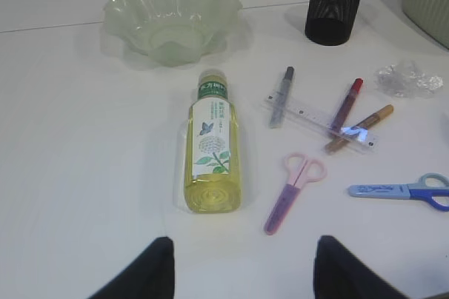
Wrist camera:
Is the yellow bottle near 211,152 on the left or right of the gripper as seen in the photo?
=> left
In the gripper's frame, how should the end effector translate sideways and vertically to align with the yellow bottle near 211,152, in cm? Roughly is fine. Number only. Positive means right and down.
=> [-3, 5]
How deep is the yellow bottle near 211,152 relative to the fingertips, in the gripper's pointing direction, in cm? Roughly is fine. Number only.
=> 27
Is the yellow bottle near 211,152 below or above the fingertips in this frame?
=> above
